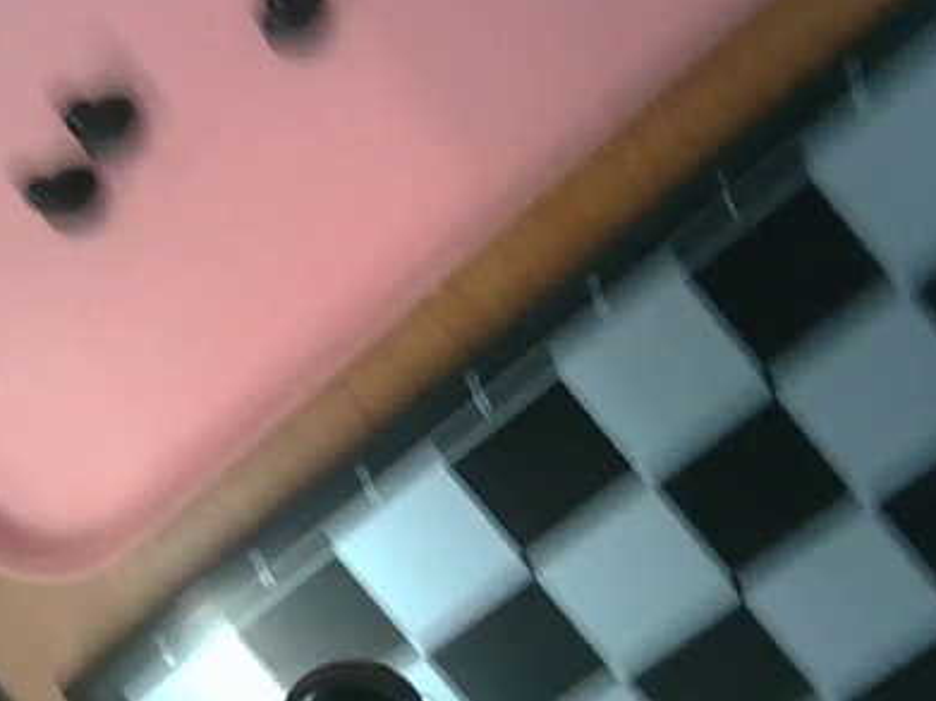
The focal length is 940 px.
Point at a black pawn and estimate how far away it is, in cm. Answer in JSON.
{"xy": [295, 10], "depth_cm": 19.9}
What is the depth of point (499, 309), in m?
0.21
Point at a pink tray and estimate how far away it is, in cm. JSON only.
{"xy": [56, 386], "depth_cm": 22.8}
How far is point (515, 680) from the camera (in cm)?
21.1
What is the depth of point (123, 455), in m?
0.23
